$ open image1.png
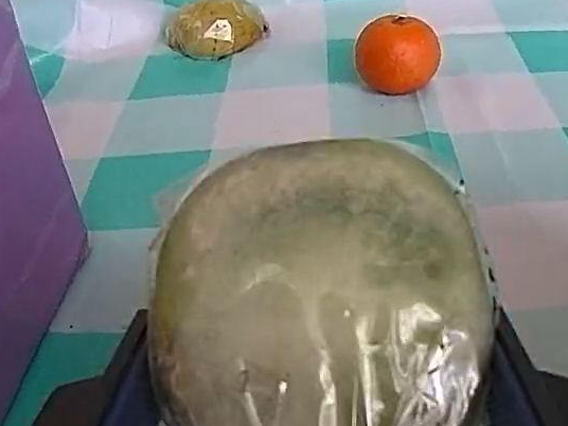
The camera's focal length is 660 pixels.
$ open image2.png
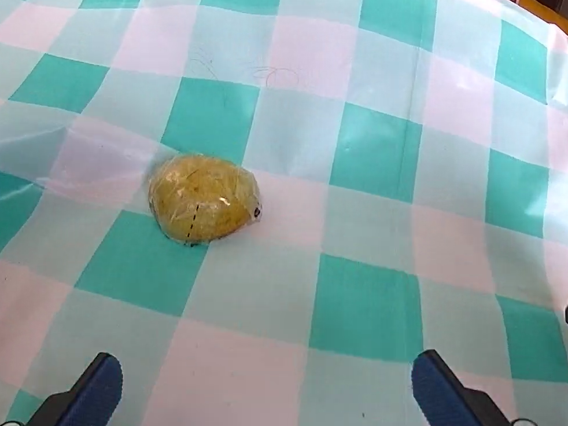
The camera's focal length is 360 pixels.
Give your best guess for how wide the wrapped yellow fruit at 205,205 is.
6.0 cm.

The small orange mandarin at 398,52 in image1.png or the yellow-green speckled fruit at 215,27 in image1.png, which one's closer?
The small orange mandarin.

